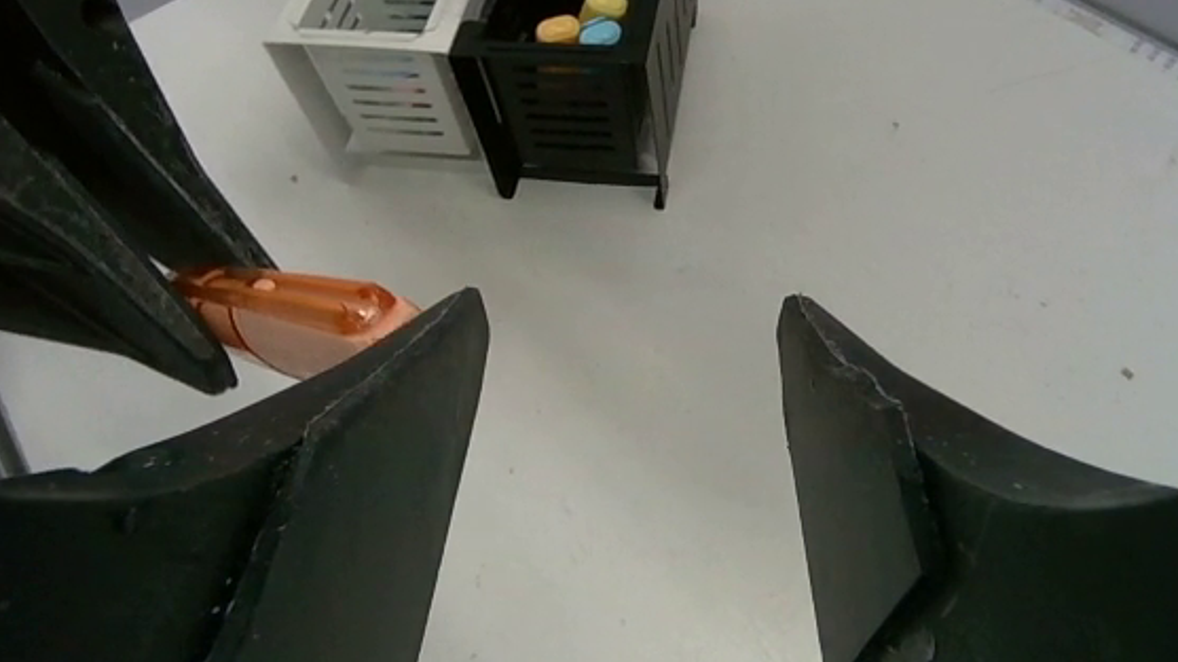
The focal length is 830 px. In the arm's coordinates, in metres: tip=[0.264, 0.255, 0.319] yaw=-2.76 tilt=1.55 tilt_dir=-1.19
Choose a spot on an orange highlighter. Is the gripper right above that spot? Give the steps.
Orange highlighter: pixel (295, 322)
Going straight down, the gripper lands at: (694, 649)
Gap right in the image ≈ -0.060 m
Gap up in the image ≈ -0.002 m
Image right, in the arm's axes = (cos(yaw), sin(yaw)) = (cos(-2.76), sin(-2.76)) = (-0.928, -0.372)
Image up, in the arm's axes = (-sin(yaw), cos(yaw)) = (0.372, -0.928)
Move = gap right × image right + gap up × image up = -0.060 × (-0.928, -0.372) + (-0.002) × (0.372, -0.928) = (0.055, 0.024) m
New position = tip + move = (0.264, 0.255) + (0.055, 0.024) = (0.319, 0.279) m
Length of the move = √(0.055² + 0.024²) = 0.060 m
Lined up (within 0.02 m)? 0.060 ≥ 0.02, so no
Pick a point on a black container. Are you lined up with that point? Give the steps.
Black container: pixel (582, 115)
Going straight down, the gripper lands at: (694, 649)
Gap right in the image ≈ -0.056 m
Gap up in the image ≈ 0.264 m
Image right, in the arm's axes = (cos(yaw), sin(yaw)) = (cos(-2.76), sin(-2.76)) = (-0.928, -0.372)
Image up, in the arm's axes = (-sin(yaw), cos(yaw)) = (0.372, -0.928)
Move = gap right × image right + gap up × image up = -0.056 × (-0.928, -0.372) + 0.264 × (0.372, -0.928) = (0.150, -0.224) m
New position = tip + move = (0.264, 0.255) + (0.150, -0.224) = (0.414, 0.031) m
Length of the move = √(0.150² + (-0.224)²) = 0.270 m
Lined up (within 0.02 m)? 0.270 ≥ 0.02, so no
